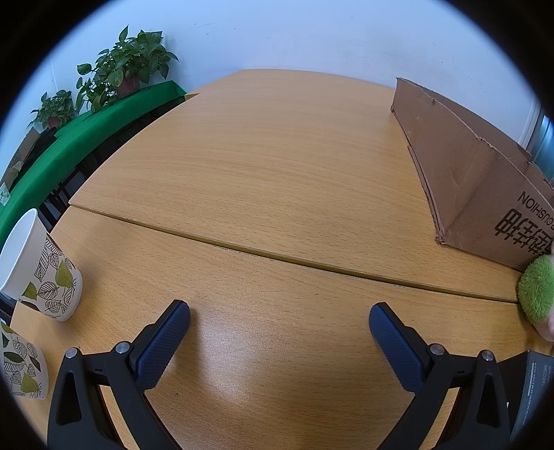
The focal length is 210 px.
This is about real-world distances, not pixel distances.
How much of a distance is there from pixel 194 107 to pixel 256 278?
14.72 inches

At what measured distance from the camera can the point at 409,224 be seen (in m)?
0.16

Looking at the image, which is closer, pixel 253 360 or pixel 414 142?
pixel 253 360

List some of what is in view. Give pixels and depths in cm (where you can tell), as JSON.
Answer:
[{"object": "cardboard box", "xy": [460, 166]}, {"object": "wooden table", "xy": [262, 166], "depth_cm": 19.8}, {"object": "fuzzy green toy", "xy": [538, 294]}]

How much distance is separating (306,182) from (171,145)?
18.7 cm

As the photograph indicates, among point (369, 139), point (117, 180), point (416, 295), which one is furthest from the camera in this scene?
point (369, 139)

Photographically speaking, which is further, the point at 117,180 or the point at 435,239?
the point at 117,180

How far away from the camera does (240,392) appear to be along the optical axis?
0.09 m

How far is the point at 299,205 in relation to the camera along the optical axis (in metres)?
0.17

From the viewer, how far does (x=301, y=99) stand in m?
0.33

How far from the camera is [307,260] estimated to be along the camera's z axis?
0.14m

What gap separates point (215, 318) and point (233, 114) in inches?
11.74

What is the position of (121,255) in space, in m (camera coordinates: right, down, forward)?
(-0.127, 0.013, 0.138)

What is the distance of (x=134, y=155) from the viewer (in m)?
0.23

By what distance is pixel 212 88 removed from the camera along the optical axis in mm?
422

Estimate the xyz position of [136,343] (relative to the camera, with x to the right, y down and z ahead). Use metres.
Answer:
(-0.059, 0.043, 0.067)

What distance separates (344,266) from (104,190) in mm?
270

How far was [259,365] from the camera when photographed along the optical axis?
0.326 feet
